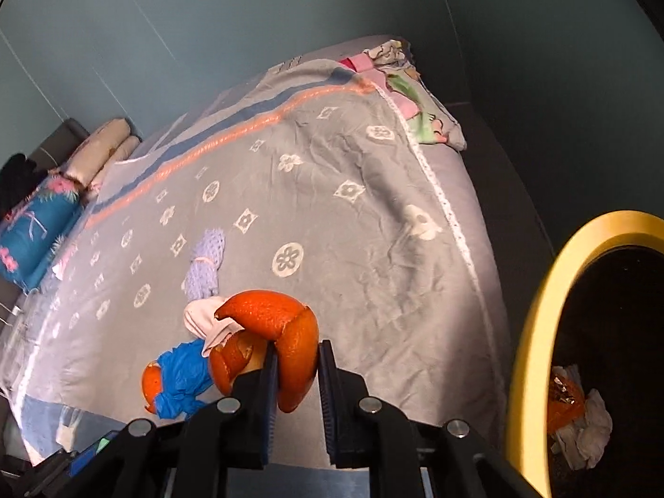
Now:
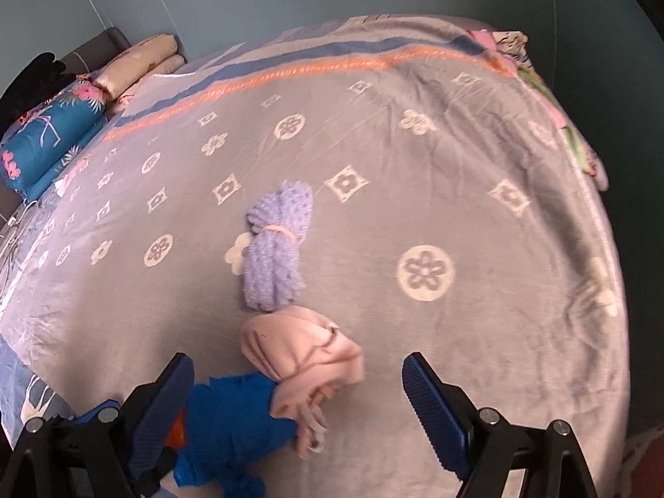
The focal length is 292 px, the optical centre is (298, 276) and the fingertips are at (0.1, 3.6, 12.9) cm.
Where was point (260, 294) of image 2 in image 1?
[194, 299]
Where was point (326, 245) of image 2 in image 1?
[234, 262]
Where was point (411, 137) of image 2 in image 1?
[284, 175]
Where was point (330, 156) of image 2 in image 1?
[236, 204]
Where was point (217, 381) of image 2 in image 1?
[175, 348]
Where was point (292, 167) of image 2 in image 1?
[214, 219]
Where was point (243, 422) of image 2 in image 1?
[188, 363]
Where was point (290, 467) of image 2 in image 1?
[221, 389]
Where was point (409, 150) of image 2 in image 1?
[283, 185]
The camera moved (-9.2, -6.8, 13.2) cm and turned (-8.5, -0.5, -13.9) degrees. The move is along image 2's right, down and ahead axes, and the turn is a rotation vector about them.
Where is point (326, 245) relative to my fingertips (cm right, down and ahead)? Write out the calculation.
In image 1: (234, 262)
Lens distortion: small
Corrected for the turn = (234, 262) rotated by (8.5, 0.5, 13.9) degrees = (246, 203)
Shift in x = 246 - 326 = -80 px
Pixels from centre = 246 - 298 = -52 px
Depth = (focal length * move right - pixels from centre * move ahead) / shift = (292 * (-9.2) - (-52) * 13.2) / (-80) = (-2686.4 - (-686.4)) / (-80) = -2000 / (-80) = 25.0 cm
Right of the camera = (x - centre x) * depth / focal length = (326 - 298) * 25.0 / 292 = 2.4 cm
Down from the camera = (y - centre y) * depth / focal length = (245 - 276) * 25.0 / 292 = -2.7 cm
From the fingertips = (right, down, depth) - fingertips = (2.4, -2.7, 25.0) - (0.1, 3.6, 12.9) = (2.3, -6.3, 12.1) cm
Would the fingertips close on that exact spot? no
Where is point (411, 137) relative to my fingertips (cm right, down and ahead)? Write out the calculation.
In image 1: (284, 175)
Lens distortion: too large to triangulate
Depth: about 26.9 cm
Right of the camera: about 12.1 cm
Down from the camera: about -14.8 cm
From the fingertips = (right, down, depth) - fingertips = (12.1, -14.8, 26.9) - (0.1, 3.6, 12.9) = (12.0, -18.4, 14.0) cm
Would the fingertips close on that exact spot? no
